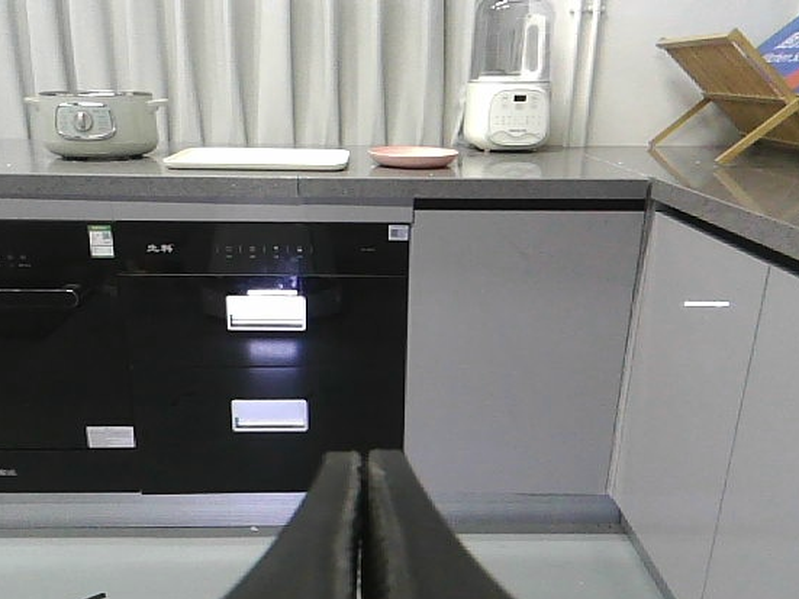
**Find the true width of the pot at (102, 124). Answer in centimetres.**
13.5 cm

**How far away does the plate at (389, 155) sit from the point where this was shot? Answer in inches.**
59.8 in

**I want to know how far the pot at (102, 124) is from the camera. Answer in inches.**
59.5 in

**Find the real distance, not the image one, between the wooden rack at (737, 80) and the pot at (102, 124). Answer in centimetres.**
140.6 cm

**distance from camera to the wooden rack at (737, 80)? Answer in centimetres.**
164.2 cm

